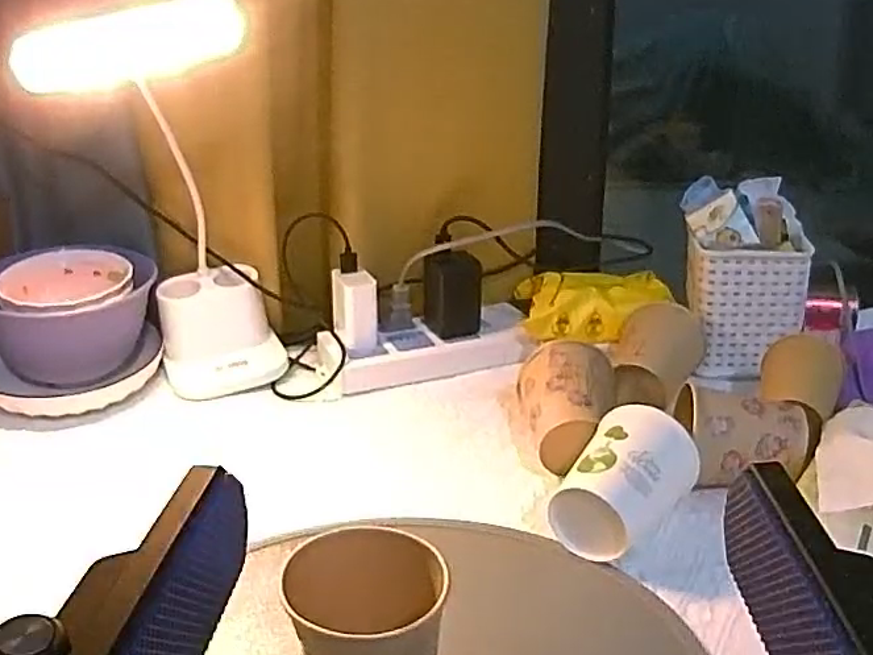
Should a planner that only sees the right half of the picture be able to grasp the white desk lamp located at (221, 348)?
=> no
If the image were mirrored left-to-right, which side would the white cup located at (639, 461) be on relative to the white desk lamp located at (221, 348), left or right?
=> left
